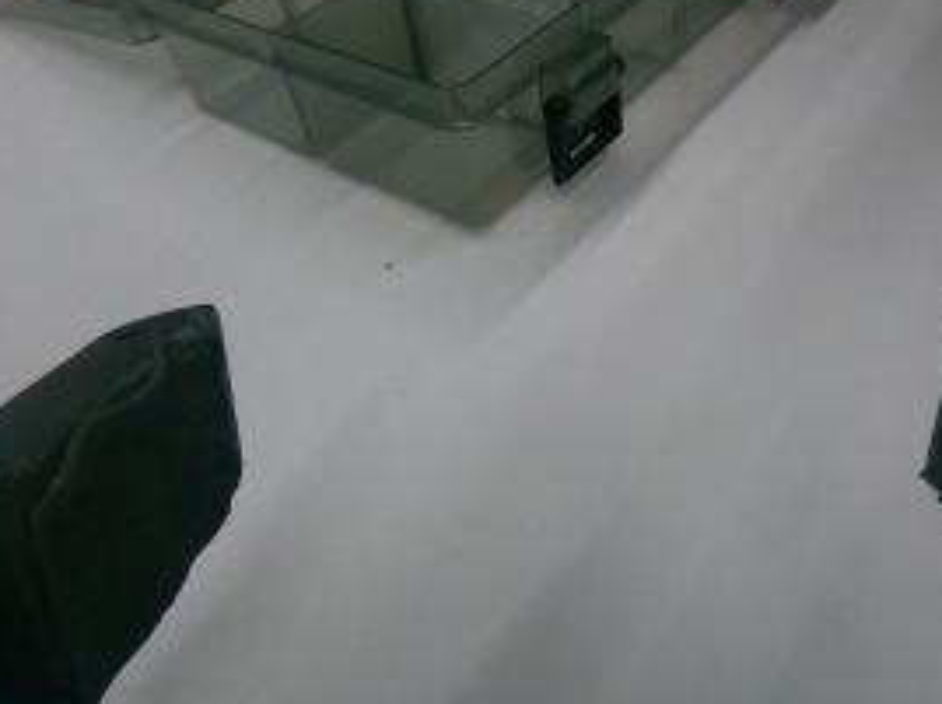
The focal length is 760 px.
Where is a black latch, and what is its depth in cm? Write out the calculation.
Location: (579, 117)
Edge pixels: (583, 47), (583, 166)
Size in pixels = 166 − 47 = 119 px
True size ≈ 3.0 cm
Distance = focal length × true size / size in pixels = 760 × 3.0 / 119 = 19.2 cm
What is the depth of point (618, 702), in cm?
12.2
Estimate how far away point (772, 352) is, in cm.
16.5
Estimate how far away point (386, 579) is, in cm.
13.9
